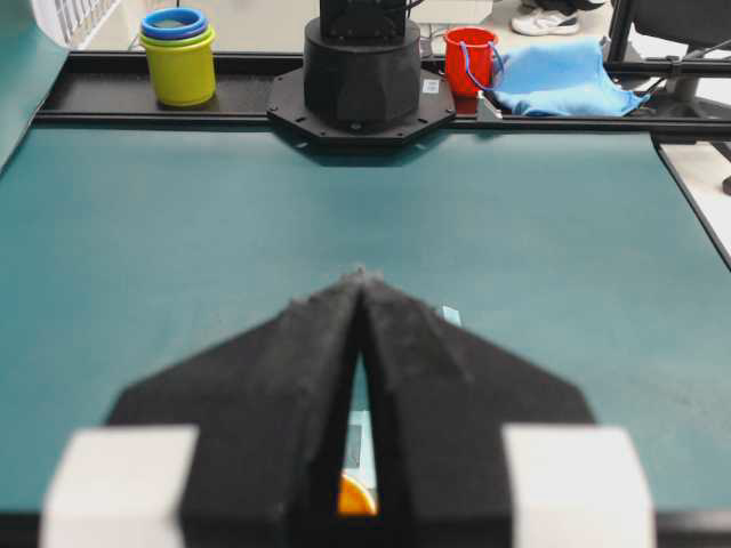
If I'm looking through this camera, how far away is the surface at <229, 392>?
About 7.2 centimetres.
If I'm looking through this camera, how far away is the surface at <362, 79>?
About 76.9 centimetres.
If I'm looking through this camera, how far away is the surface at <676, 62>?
About 100.9 centimetres.
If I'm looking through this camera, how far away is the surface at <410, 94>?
About 80.8 centimetres.
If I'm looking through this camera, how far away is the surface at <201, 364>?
About 8.0 centimetres.
